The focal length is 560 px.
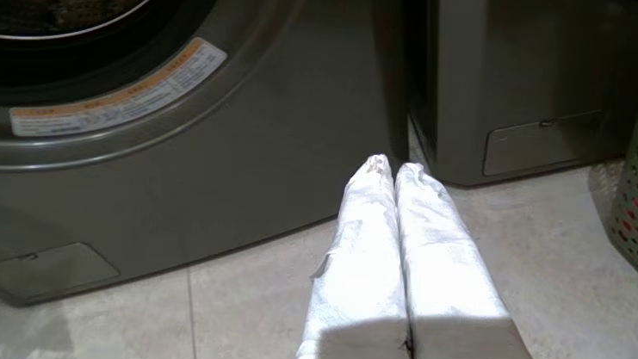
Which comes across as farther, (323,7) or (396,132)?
(396,132)

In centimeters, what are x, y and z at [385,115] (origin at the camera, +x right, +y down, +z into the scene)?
(8.5, -8.1, 71.4)

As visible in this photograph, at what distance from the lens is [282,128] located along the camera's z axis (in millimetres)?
676

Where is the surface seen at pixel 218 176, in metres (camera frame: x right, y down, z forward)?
(-0.126, -0.002, 0.710)

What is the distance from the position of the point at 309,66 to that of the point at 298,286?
0.349 meters

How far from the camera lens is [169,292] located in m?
0.849

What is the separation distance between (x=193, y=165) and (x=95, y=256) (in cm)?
22.6

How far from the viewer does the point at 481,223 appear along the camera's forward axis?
32.56 inches

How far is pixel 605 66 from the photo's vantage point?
0.670m

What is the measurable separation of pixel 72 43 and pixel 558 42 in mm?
537

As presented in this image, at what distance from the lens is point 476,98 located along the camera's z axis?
69.2 cm

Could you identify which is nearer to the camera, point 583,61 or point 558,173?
point 583,61

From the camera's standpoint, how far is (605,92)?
0.709 m

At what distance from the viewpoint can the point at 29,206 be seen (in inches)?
26.49

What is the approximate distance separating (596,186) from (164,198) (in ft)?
2.060

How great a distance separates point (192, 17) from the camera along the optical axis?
567 millimetres

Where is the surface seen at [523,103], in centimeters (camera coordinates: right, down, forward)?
(25.9, -9.5, 70.6)

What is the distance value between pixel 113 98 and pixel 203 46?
0.377 feet

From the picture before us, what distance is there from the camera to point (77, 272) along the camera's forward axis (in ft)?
2.644

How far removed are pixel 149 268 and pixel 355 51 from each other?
45.7 centimetres
